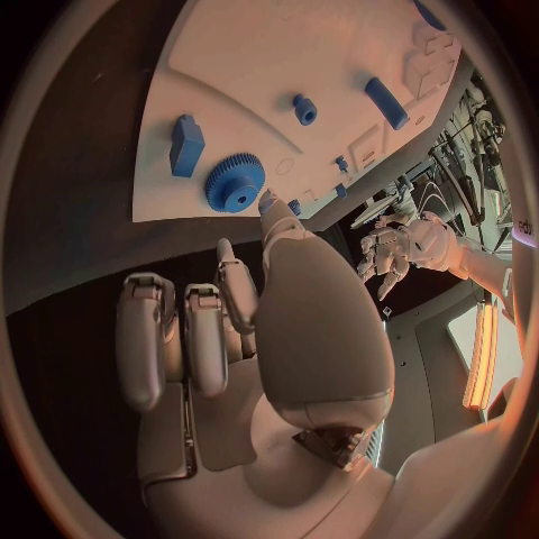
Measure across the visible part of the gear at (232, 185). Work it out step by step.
True size ~ 5.7 cm
Endpoints: (217, 212), (251, 155)
Apparent size = sqrt((251 - 217)**2 + (212 - 155)**2) = 66 px
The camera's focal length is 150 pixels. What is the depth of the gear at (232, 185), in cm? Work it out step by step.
Depth = focal length * true size / apparent size = 150 * 5.7 / 66 = 13.0 cm
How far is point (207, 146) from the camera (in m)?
0.10
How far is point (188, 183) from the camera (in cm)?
12.0
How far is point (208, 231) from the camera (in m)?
0.23
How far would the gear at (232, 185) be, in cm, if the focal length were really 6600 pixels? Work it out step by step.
Depth = focal length * true size / apparent size = 6600 * 5.7 / 66 = 570.0 cm
